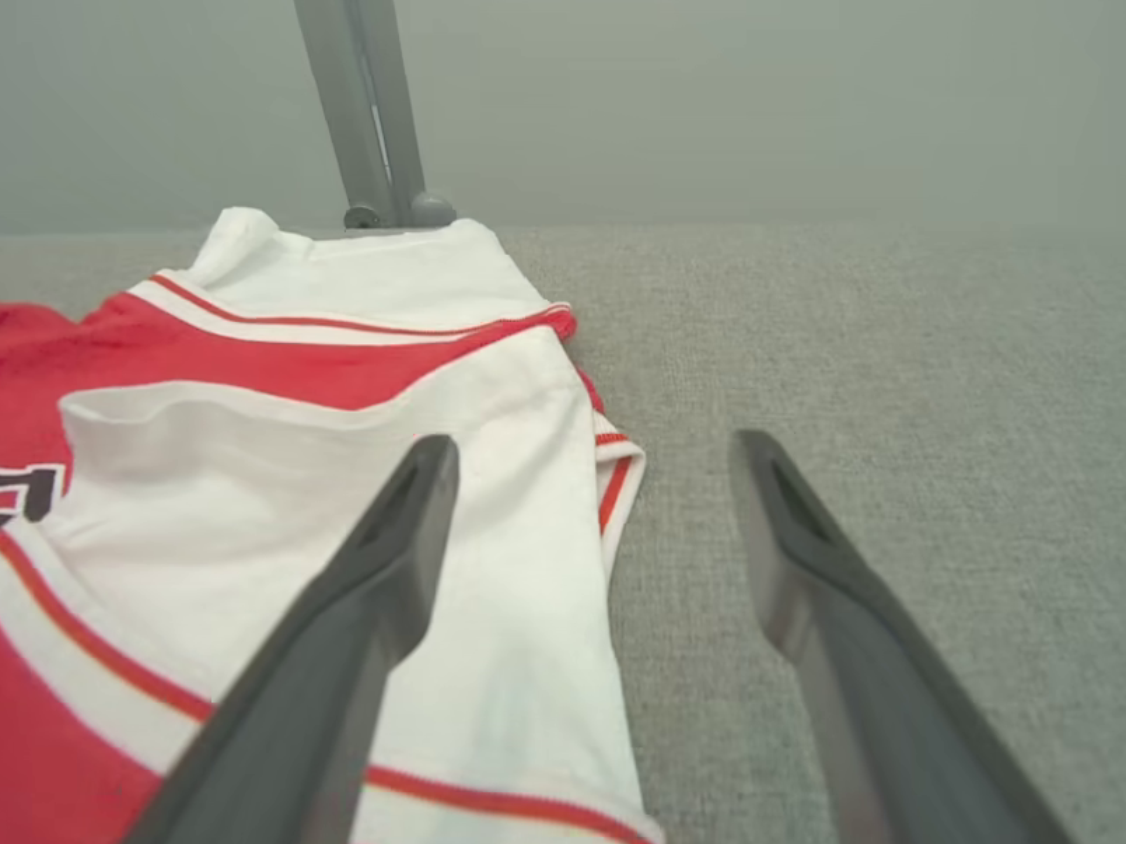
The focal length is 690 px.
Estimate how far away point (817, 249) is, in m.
0.29
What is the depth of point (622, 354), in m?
0.23
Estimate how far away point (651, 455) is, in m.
0.19
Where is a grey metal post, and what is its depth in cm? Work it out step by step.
Pixel: (353, 52)
Edge pixels: (311, 72), (400, 50)
Size in pixels = √((400 − 311)² + (72 − 50)²) = 92 px
True size ≈ 7.1 cm
Distance from the camera = focal length × true size ÷ size in pixels = 690 × 7.1 ÷ 92 = 53.2 cm
